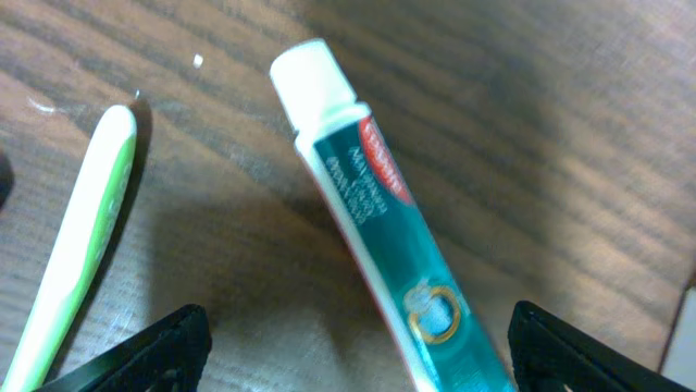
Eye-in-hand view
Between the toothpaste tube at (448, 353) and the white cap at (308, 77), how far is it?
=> about 81 millimetres
